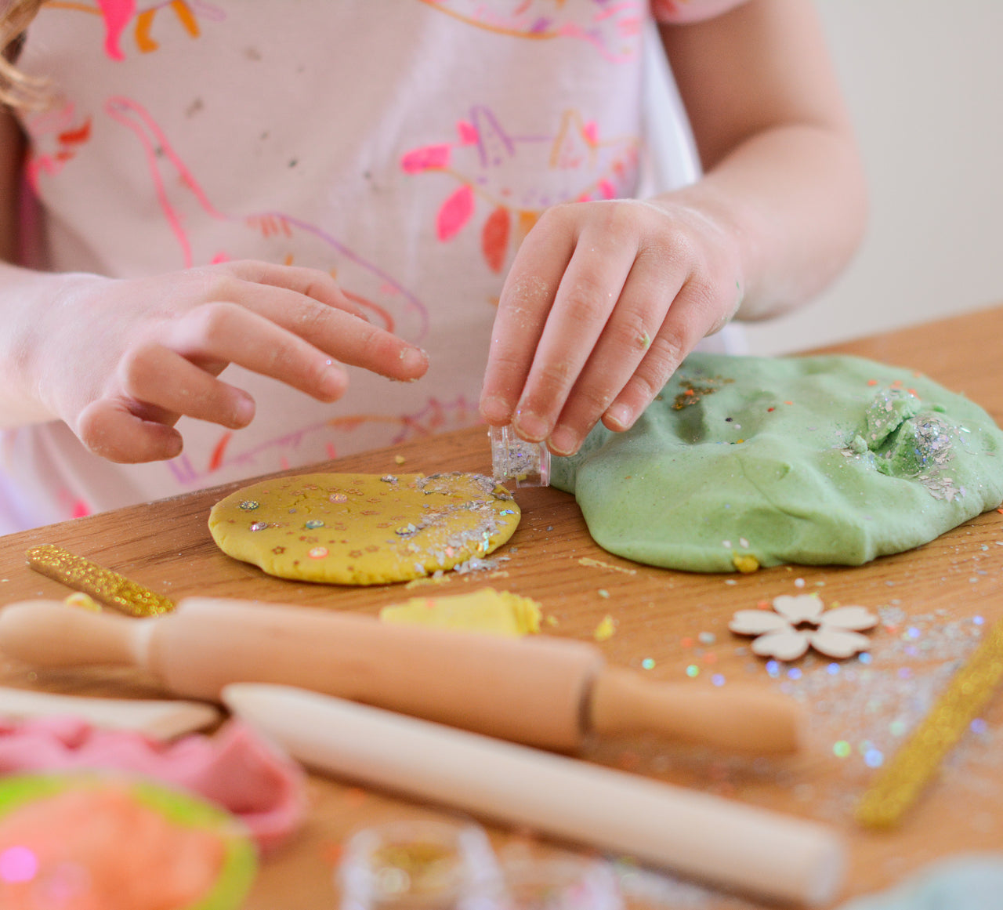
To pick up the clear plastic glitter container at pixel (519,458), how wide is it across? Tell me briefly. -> It measures about 17 millimetres.
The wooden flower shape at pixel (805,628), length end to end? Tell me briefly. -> close to 38 millimetres
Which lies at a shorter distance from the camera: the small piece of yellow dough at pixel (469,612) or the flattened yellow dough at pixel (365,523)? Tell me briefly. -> The closer one is the small piece of yellow dough.
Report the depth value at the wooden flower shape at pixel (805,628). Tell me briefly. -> Looks like 368 millimetres.
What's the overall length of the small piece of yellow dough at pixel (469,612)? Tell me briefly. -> Approximately 42 millimetres.
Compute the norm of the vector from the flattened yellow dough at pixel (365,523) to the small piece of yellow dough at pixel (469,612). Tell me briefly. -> 70 millimetres or so.
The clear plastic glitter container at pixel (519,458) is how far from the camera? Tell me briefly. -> Approximately 453 millimetres.
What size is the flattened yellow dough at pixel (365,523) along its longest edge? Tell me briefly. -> around 94 millimetres
